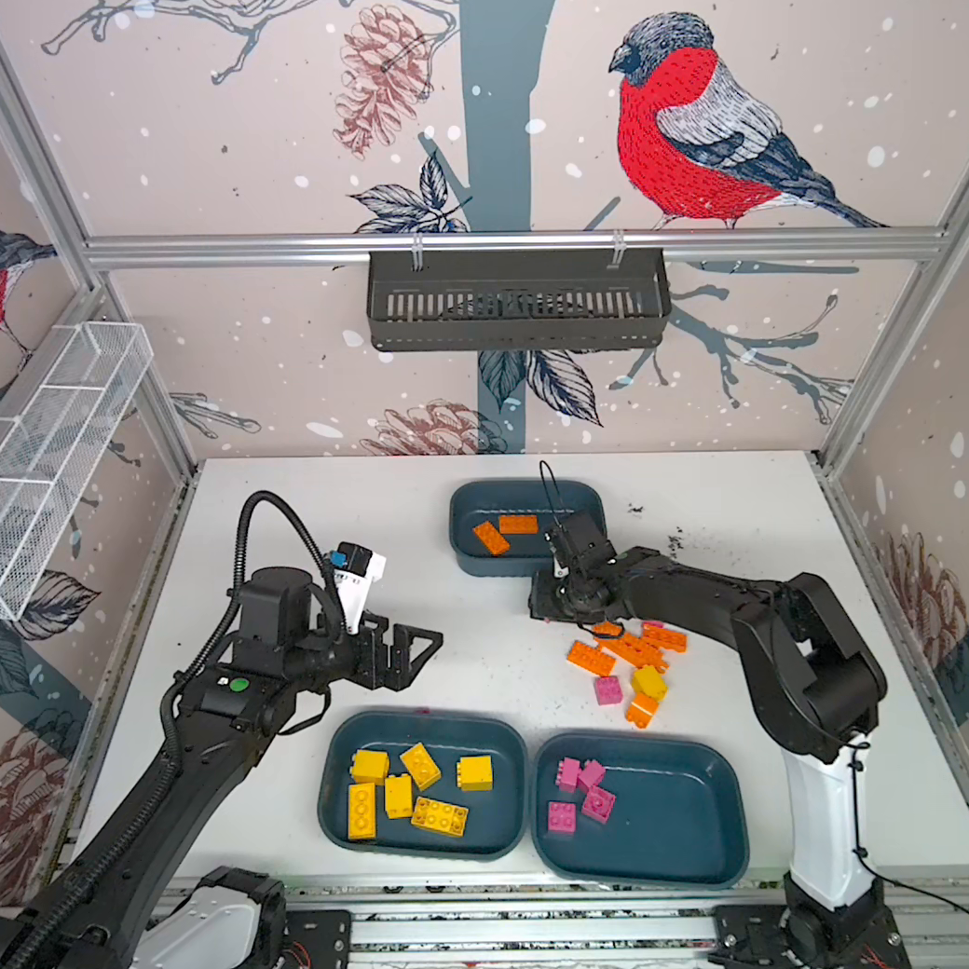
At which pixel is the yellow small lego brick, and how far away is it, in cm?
(650, 682), 93.8 cm
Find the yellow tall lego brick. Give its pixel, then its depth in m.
(399, 788), 0.839 m
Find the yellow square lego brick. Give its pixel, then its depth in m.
(474, 772), 0.853 m
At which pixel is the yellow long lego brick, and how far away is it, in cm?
(361, 798), 85.2 cm
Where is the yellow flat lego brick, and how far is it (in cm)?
(416, 760), 87.7 cm
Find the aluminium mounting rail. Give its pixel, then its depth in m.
(497, 948), 0.753 m
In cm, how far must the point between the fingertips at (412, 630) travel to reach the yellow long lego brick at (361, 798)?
23.5
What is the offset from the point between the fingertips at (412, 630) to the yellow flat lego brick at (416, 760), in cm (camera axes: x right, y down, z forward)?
-0.1, 18.2, 7.7
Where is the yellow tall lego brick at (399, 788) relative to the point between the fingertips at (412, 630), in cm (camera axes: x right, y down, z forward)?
-2.0, 20.3, 3.9
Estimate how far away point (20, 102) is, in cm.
81.5
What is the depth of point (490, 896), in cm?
79.8
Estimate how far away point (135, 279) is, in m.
1.021
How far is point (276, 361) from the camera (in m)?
1.145
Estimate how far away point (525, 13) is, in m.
0.796
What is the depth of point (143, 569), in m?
1.160
